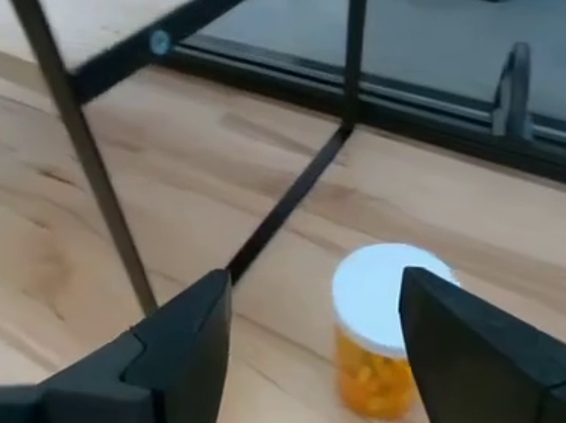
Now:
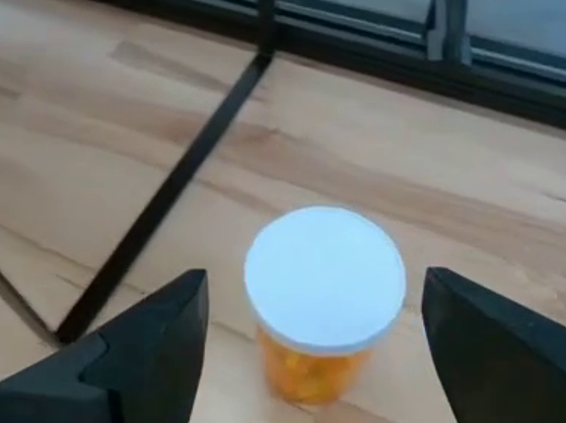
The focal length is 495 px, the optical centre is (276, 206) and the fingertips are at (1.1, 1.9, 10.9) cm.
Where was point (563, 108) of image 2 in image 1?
out of view
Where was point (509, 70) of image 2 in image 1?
out of view
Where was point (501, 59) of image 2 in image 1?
[560, 136]
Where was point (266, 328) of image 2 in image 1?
[342, 347]
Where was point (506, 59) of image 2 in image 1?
[565, 136]
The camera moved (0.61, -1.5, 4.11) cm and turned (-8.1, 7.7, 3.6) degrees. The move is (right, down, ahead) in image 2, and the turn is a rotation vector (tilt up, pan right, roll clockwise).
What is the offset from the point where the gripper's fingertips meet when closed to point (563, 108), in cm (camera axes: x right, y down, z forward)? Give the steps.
In image 1: out of view, so can't triangulate
Estimated depth ~ 26.7 cm
Right of the camera ~ 15.6 cm
Down from the camera ~ -5.4 cm
Offset = (right, down, depth) - fingertips = (15.6, -5.4, 26.7) - (1.1, 1.9, 10.9) = (14.5, -7.3, 15.8) cm
Would the fingertips close on that exact spot? no
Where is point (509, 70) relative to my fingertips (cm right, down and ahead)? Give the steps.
In image 1: out of view, so can't triangulate
Estimated depth ~ 27.5 cm
Right of the camera = (x - centre x) * depth / focal length = (509 - 276) * 27.5 / 495 = 12.9 cm
Down from the camera = (y - centre y) * depth / focal length = (70 - 206) * 27.5 / 495 = -7.6 cm
Offset = (right, down, depth) - fingertips = (12.9, -7.6, 27.5) - (1.1, 1.9, 10.9) = (11.8, -9.5, 16.6) cm
Would the fingertips close on that exact spot? no
